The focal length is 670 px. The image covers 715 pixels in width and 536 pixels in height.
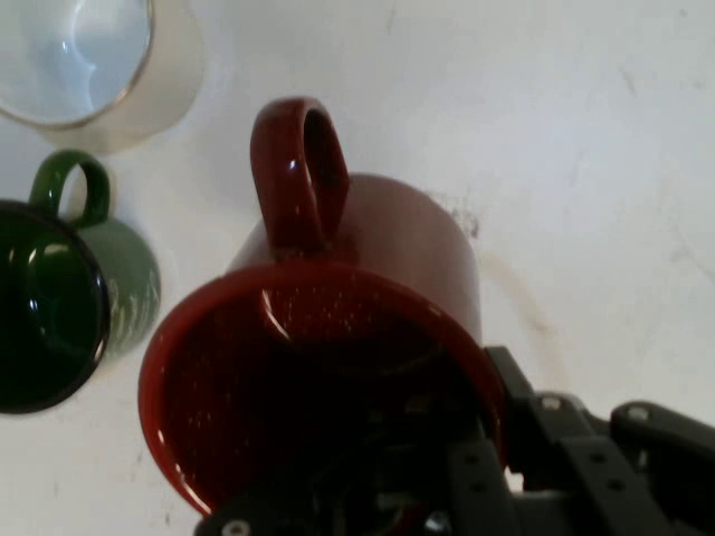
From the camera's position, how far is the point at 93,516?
0.38 m

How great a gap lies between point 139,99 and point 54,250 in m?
0.11

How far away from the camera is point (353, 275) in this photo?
0.454 ft

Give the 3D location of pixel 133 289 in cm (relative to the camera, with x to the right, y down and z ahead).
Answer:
(-10.7, 1.1, 32.2)

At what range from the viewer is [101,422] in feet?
1.23

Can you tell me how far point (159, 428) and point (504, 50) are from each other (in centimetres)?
25.2

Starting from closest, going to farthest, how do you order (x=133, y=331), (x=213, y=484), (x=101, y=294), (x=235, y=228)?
(x=213, y=484) → (x=101, y=294) → (x=133, y=331) → (x=235, y=228)

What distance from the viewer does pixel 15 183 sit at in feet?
1.20

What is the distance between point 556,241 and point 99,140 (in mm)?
241

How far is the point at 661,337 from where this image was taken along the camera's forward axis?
340 mm

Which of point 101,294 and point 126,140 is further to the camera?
point 126,140

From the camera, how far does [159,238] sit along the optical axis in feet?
1.18

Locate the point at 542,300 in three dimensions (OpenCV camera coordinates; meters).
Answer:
(0.093, 0.017, 0.344)

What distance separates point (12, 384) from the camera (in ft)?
1.04

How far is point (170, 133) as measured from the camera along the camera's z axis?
1.165 ft

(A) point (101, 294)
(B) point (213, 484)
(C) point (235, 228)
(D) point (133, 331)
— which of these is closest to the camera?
(B) point (213, 484)

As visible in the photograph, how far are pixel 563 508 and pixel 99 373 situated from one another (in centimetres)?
31.6

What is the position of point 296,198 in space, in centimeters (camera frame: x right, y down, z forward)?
(-1.3, -1.5, 14.4)

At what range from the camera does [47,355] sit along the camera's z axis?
1.154 feet

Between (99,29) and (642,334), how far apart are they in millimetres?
317

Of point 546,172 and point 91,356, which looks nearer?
point 91,356

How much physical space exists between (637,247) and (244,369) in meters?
0.22

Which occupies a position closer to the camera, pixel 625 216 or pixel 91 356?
pixel 91 356
